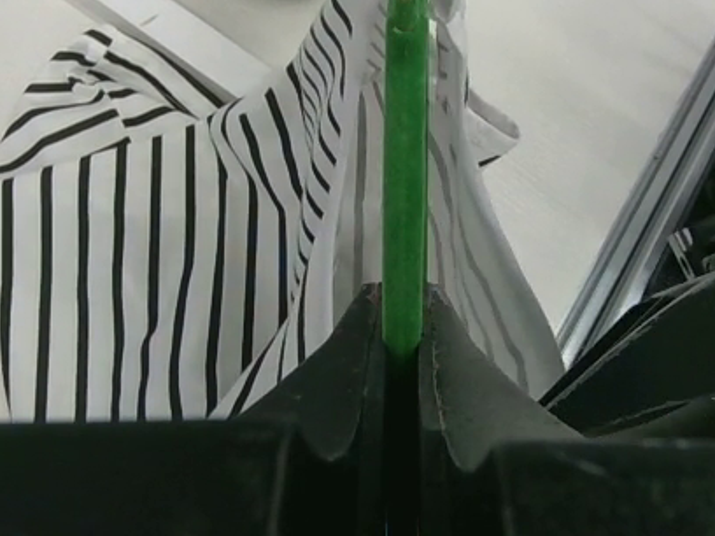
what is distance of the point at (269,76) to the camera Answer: about 41.2 centimetres
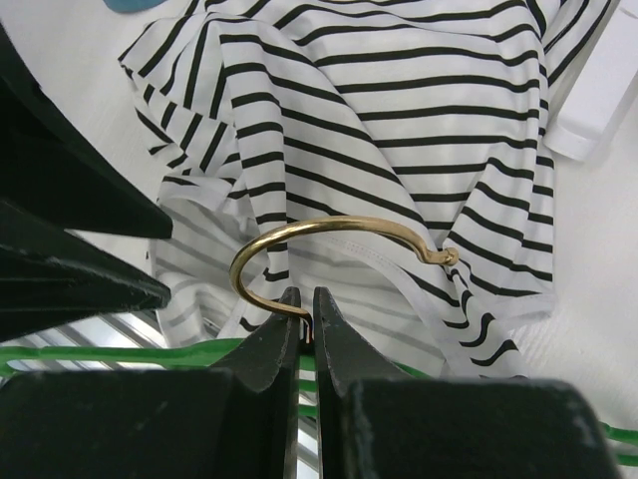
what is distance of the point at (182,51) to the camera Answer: about 26.0 centimetres
